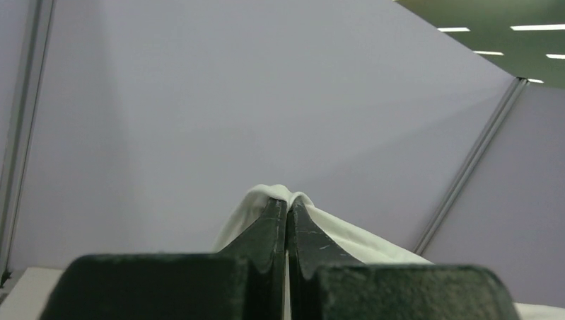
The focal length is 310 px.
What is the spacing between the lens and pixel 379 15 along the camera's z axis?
0.765 m

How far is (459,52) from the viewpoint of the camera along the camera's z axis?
87.1cm

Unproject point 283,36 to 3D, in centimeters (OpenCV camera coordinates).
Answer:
(0.2, -29.3, 72.6)

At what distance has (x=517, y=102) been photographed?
0.958 meters

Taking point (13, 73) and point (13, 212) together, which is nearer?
point (13, 73)

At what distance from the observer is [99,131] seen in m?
0.698

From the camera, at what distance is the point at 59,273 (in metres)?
0.771

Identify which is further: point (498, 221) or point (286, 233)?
point (498, 221)

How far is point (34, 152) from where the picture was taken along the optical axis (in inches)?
26.62

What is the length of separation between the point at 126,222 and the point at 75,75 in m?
0.372

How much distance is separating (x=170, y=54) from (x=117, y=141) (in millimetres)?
237

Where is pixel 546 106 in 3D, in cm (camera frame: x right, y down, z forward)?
(77.9, -15.8, 88.1)

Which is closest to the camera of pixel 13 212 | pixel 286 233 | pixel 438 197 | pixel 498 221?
pixel 286 233

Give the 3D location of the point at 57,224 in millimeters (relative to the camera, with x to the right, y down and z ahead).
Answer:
(-550, 158, 745)

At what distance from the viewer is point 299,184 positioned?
89.1 centimetres

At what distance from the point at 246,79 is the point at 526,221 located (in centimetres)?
86.6

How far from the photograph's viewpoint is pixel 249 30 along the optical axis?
0.703m

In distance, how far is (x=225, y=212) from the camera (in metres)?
0.859

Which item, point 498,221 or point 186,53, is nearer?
point 186,53

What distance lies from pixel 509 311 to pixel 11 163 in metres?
0.859

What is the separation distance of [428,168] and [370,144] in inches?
10.03

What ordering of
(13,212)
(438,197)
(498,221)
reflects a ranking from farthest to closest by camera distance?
1. (438,197)
2. (498,221)
3. (13,212)

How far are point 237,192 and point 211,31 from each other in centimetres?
41.1
